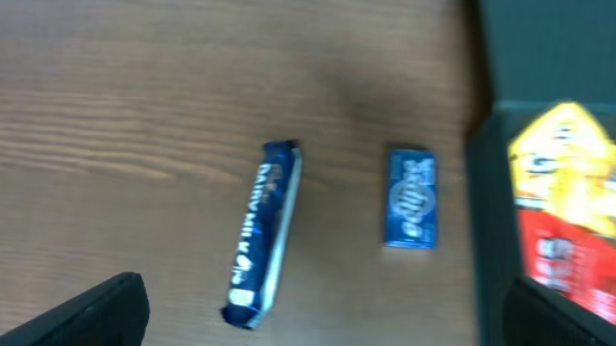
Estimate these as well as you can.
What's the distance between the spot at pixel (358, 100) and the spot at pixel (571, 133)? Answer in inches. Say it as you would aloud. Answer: Seven inches.
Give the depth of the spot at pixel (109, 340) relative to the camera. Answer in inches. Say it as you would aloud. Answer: Three inches.
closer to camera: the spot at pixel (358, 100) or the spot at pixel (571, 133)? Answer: The spot at pixel (571, 133).
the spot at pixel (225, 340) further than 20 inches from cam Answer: No.
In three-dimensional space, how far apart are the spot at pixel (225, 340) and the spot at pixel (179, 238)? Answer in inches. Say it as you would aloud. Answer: Three inches.
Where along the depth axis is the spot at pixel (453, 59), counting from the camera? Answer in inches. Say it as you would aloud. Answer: Fifteen inches.
